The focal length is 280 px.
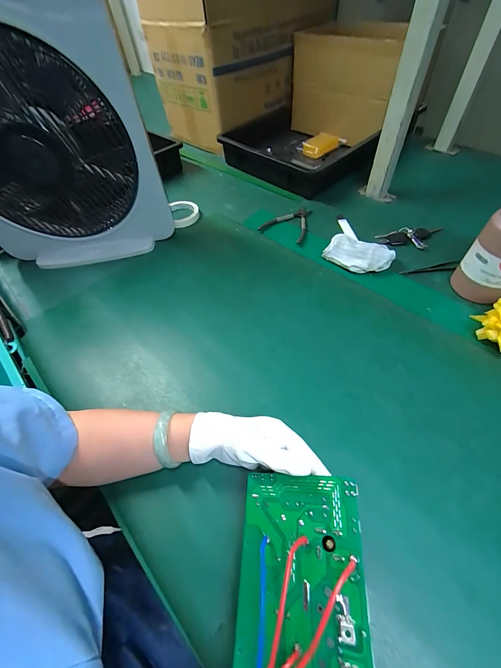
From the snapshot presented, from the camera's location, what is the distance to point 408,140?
0.862 m

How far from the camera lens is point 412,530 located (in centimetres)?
31.1

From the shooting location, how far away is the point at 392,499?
0.330m

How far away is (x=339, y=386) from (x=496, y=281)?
1.037ft

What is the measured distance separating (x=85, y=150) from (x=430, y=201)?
2.443 feet

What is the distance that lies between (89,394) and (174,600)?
0.938ft

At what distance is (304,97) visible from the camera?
894 mm

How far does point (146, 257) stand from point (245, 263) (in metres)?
0.228

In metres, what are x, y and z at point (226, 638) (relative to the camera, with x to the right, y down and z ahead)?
(-0.023, 0.293, 0.269)

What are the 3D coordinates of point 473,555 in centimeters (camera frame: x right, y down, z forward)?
(23.2, 23.0, 29.1)

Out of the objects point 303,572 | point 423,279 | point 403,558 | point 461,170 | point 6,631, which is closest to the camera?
point 6,631

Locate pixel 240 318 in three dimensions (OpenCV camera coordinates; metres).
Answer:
(-0.019, -0.030, 0.532)

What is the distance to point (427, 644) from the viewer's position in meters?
0.259

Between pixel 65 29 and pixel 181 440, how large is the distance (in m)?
0.537

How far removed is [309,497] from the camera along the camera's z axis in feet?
0.896

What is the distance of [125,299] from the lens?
568 millimetres

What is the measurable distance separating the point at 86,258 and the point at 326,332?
0.543m

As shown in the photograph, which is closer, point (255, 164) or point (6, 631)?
point (6, 631)

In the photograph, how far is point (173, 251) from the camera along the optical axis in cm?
65.3

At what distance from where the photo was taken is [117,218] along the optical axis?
1.926 feet

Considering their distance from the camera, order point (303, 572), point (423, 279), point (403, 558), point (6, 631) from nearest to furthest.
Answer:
point (6, 631) → point (303, 572) → point (403, 558) → point (423, 279)

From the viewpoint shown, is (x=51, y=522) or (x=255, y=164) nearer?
(x=51, y=522)

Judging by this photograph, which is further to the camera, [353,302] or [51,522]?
[353,302]
